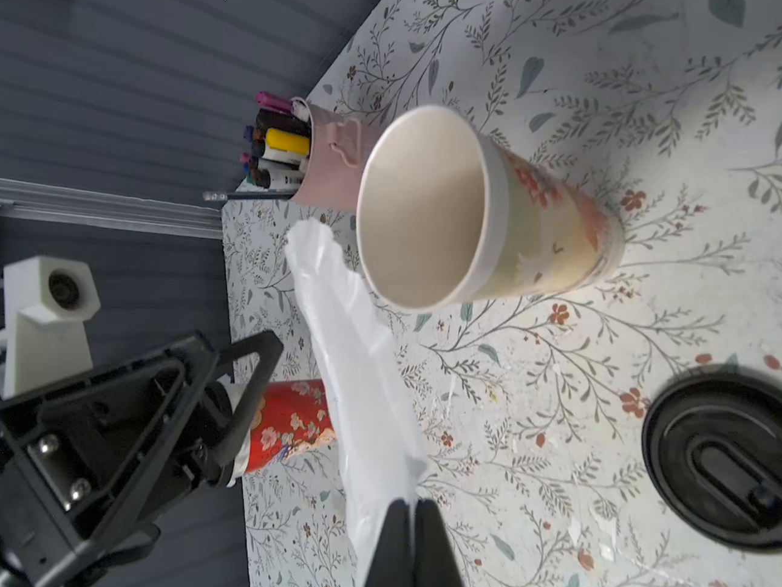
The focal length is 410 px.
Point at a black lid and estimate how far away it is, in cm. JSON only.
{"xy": [737, 453], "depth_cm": 21.9}
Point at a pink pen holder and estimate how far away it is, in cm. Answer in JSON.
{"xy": [345, 138], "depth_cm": 39.5}
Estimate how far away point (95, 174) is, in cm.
67.7
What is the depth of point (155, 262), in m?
0.81
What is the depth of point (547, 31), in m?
0.33
